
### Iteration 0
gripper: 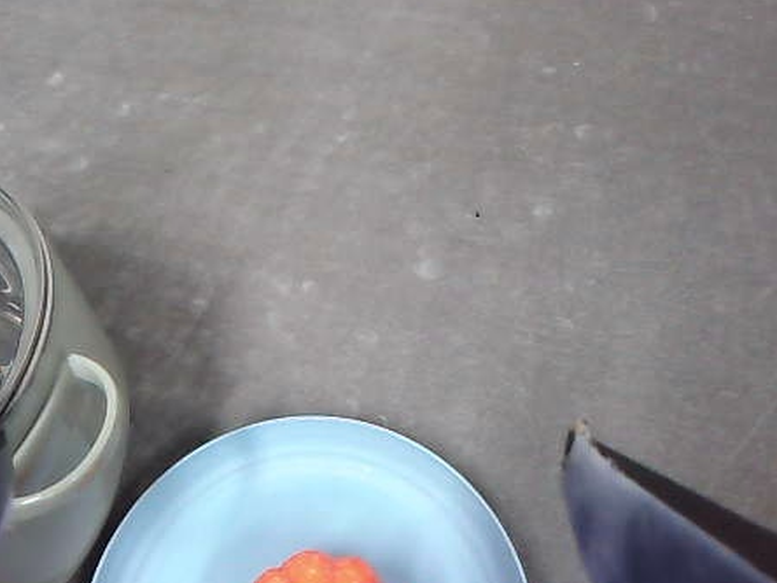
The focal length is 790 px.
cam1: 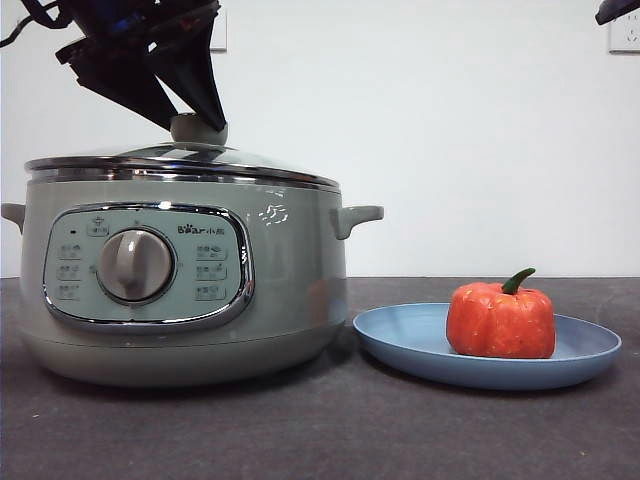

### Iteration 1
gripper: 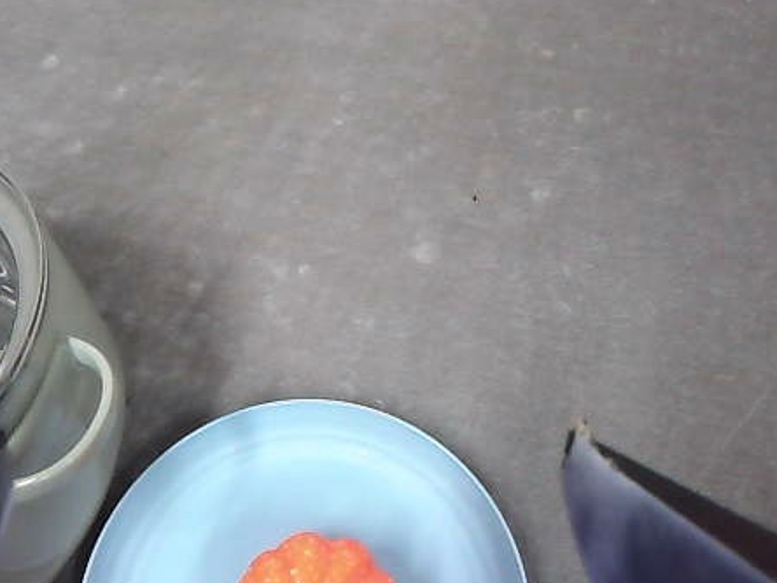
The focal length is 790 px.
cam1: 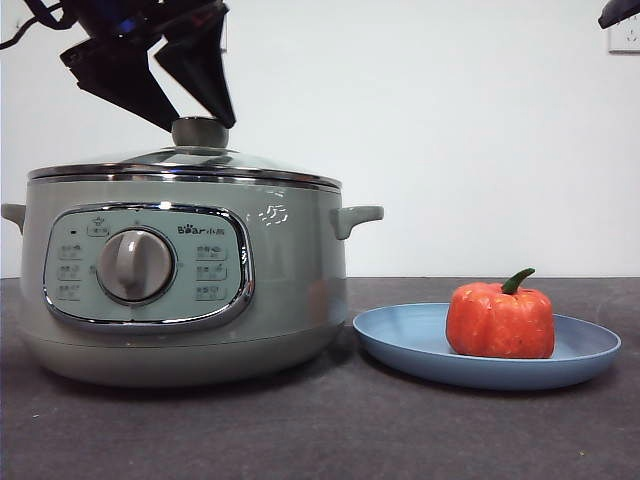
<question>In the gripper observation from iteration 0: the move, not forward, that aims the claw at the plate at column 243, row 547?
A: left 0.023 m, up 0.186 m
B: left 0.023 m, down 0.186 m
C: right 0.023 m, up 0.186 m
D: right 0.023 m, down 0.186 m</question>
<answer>B</answer>
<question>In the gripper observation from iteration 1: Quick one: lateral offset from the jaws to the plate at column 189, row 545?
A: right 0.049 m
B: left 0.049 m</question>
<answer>B</answer>
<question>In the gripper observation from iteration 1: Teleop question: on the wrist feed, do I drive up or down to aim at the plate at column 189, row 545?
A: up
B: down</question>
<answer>B</answer>
